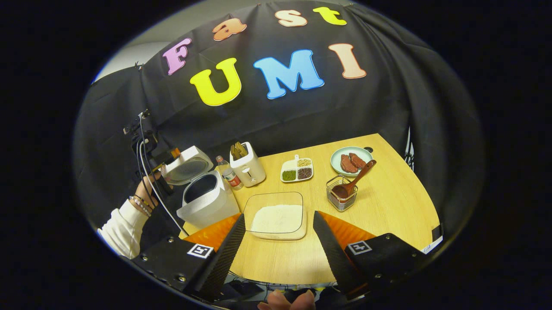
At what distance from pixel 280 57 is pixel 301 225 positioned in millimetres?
887

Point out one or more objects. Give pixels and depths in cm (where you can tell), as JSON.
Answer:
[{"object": "wire chopstick holder", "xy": [341, 202]}, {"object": "table", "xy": [388, 211]}, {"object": "wooden spoon", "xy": [365, 169], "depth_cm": 31.8}, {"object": "small bottle", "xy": [228, 174], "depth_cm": 63.8}, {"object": "rice cooker", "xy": [202, 198], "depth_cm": 42.5}, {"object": "toaster", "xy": [248, 165], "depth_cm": 61.9}]

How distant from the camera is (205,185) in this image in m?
0.59

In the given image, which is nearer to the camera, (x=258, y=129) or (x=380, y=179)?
(x=380, y=179)

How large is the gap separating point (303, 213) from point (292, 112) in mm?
628

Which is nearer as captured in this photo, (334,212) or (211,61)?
(334,212)

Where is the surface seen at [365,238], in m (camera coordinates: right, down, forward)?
(0.071, 0.073, 0.074)

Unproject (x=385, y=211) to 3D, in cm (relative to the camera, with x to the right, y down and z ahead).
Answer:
(36.6, 20.7, 32.0)

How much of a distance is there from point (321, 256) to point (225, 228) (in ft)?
1.21

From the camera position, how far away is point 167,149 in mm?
846

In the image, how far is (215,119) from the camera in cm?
80.5

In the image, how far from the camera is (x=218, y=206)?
16.62 inches

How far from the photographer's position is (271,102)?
0.74m

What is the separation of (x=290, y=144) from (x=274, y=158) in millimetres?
172

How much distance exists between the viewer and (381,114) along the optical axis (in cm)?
67.9

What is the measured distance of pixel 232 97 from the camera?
718 mm

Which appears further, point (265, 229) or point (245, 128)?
point (245, 128)

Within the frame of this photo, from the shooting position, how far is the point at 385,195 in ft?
1.20
